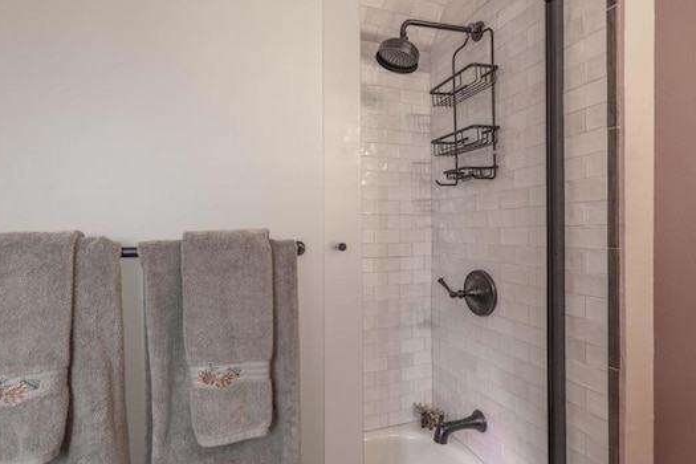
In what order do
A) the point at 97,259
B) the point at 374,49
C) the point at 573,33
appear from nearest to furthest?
the point at 97,259 → the point at 573,33 → the point at 374,49

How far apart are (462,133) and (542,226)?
2.12 ft

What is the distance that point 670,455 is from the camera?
5.76ft

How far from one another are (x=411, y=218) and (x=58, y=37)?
1511 mm

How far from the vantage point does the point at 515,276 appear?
4.59 ft

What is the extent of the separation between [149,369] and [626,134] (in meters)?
1.27

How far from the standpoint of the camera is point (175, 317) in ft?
2.34

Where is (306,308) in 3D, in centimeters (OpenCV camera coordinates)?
(-10, 19, 89)

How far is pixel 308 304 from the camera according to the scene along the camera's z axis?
887mm

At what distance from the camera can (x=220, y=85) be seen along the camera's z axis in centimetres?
83

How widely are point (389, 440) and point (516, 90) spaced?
5.50ft

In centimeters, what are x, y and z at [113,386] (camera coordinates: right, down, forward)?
(-43, 29, 65)

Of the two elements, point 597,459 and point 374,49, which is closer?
point 597,459

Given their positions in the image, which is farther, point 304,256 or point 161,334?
point 304,256

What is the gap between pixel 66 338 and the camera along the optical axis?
624 mm

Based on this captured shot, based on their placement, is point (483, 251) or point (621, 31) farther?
point (483, 251)

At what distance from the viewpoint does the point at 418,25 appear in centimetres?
156

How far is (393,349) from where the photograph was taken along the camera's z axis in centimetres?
186

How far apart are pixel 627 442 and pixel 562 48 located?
1.15m

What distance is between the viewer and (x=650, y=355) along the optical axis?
99 centimetres

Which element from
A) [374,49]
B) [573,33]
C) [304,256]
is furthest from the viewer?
[374,49]

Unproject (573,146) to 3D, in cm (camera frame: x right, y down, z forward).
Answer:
(68, -26, 110)

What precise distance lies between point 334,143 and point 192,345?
21.8 inches
